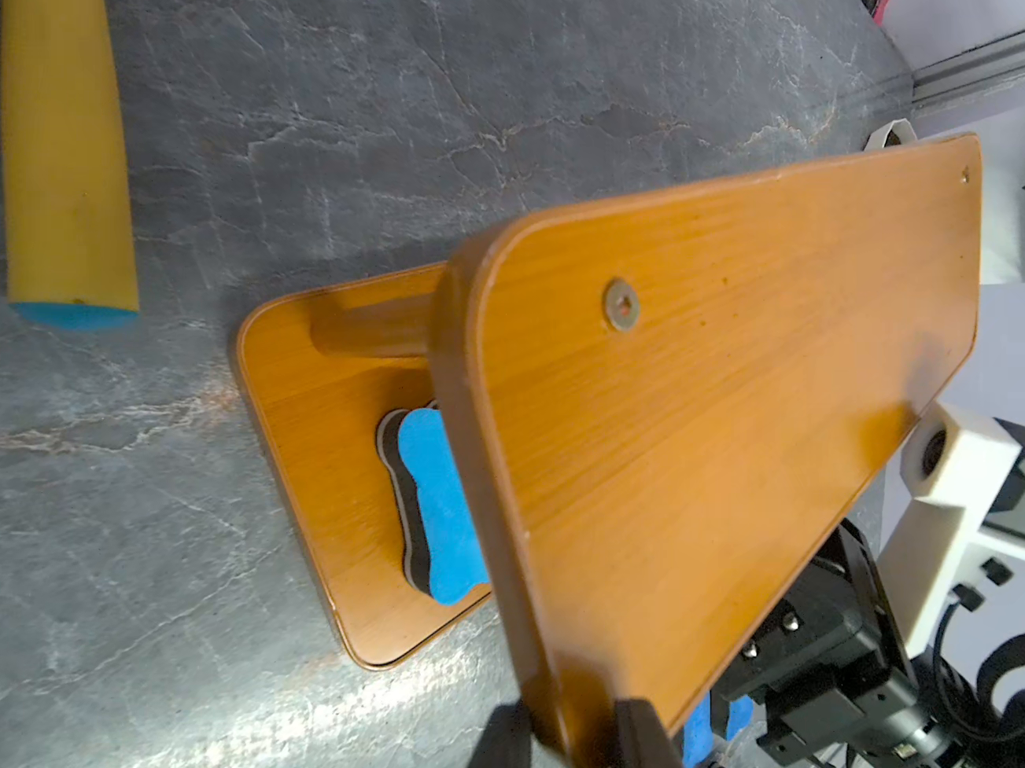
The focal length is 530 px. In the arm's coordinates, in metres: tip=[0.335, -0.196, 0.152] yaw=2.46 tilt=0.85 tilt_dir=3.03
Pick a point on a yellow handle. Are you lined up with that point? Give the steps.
Yellow handle: pixel (69, 241)
Spot straight below the gripper: (308, 567)
Gap right in the picture ~ -0.060 m
Gap up in the picture ~ 0.092 m
Picture right, in the arm's axes = (cos(yaw), sin(yaw)) = (cos(2.46), sin(2.46)) = (-0.777, 0.630)
Picture up, in the arm's axes = (-sin(yaw), cos(yaw)) = (-0.630, -0.777)
Move = gap right * picture right + gap up * picture up = -0.060 * (-0.777, 0.630) + 0.092 * (-0.630, -0.777) = (-0.011, -0.109) m
New position = tip + move = (0.335, -0.196) + (-0.011, -0.109) = (0.324, -0.305) m
Length of the move = sqrt((-0.011)**2 + (-0.109)**2) = 0.110 m
Lined up (within 0.02 m)? 0.110 >= 0.02, so no
